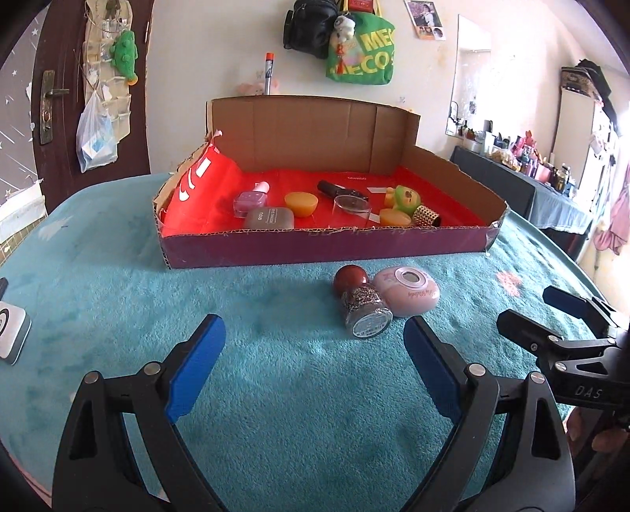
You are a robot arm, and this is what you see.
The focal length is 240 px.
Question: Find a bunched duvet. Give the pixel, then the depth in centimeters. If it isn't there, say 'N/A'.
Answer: N/A

Question: please estimate depth for the green toy @ 404,197
If it isn't there, say 'N/A'.
Answer: 28 cm.

